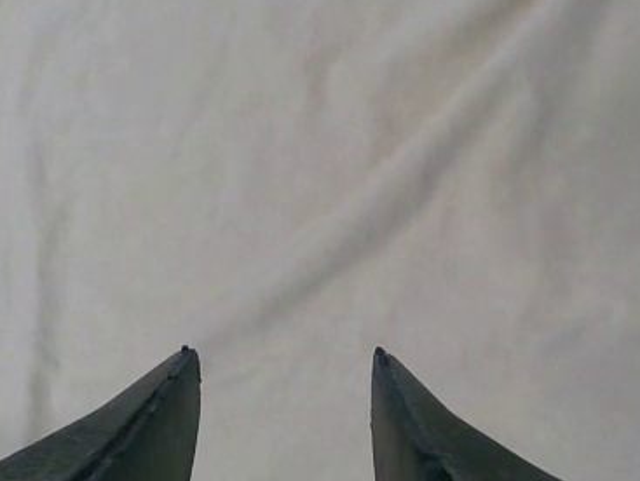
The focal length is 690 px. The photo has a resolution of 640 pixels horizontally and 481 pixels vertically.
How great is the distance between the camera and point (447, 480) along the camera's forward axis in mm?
78

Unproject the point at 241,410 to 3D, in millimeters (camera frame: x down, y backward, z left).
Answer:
(80, -319, 37)

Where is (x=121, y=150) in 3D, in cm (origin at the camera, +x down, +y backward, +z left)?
(-4.5, -34.4, 10.0)

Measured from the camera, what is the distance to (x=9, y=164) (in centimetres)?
37.1

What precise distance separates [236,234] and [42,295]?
0.12 m

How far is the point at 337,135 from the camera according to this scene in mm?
302

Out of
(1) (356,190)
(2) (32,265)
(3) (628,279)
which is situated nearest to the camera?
(3) (628,279)

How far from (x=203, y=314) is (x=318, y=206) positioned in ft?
0.26

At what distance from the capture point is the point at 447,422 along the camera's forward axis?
0.10 m

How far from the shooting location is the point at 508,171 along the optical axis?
27.6 centimetres

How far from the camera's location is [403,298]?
0.955 feet

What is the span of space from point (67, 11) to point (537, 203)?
254 millimetres

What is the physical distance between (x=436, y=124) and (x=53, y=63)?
0.677ft

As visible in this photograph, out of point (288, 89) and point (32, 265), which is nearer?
point (288, 89)

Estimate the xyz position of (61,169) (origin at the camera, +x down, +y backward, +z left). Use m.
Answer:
(-0.037, -0.358, 0.135)

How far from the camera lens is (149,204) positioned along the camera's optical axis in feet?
1.11

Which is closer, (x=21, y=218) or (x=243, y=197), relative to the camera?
(x=243, y=197)

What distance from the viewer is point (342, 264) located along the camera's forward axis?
301 mm

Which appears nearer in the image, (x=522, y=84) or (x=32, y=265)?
(x=522, y=84)

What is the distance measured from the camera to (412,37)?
0.29 meters

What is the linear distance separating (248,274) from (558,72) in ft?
0.51

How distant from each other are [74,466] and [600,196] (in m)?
0.23

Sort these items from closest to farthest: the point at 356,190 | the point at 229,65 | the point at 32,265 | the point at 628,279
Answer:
the point at 628,279 → the point at 356,190 → the point at 229,65 → the point at 32,265
